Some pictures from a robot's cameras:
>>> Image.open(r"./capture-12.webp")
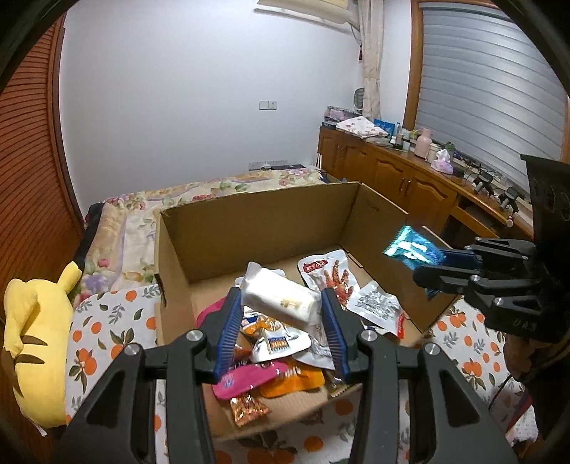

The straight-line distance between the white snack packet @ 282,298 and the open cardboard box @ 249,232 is 19.5 centimetres.
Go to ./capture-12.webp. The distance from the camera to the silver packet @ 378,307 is 25.1 centimetres.
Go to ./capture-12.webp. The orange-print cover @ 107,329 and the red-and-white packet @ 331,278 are 33.0 centimetres apart.
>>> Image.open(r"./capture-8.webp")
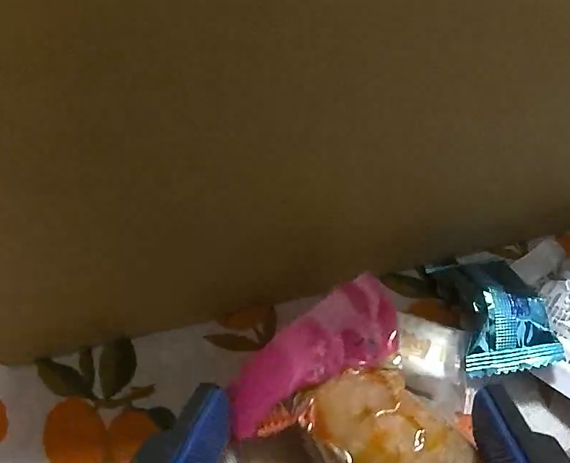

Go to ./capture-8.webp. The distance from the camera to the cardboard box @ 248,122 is 10.0 centimetres.
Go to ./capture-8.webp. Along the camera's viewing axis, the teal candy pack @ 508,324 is 13.1 centimetres out.
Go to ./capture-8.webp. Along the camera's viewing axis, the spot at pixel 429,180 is 13.6 centimetres out.
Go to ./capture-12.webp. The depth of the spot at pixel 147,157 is 152.5 centimetres.
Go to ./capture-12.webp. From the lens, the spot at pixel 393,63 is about 132.9 centimetres away.
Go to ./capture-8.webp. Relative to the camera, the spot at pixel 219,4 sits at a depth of 7.6 centimetres.
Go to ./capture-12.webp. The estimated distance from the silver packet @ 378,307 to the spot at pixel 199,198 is 103.1 centimetres.
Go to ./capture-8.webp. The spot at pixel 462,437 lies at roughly 9.7 centimetres from the camera.
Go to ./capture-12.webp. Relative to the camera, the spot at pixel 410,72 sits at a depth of 122.4 centimetres.
